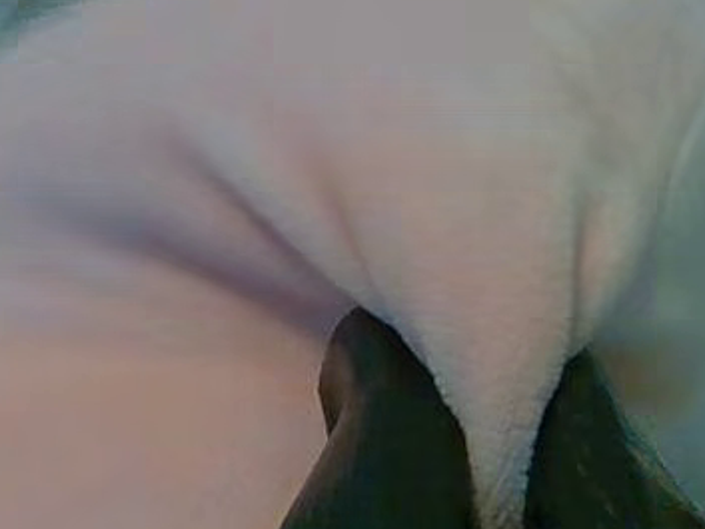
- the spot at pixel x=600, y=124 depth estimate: 10.0 centimeters
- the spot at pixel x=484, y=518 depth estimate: 6.4 centimeters
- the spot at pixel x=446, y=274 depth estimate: 7.7 centimeters
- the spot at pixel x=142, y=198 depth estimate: 12.2 centimeters
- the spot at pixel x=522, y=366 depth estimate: 6.9 centimeters
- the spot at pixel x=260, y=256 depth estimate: 10.9 centimeters
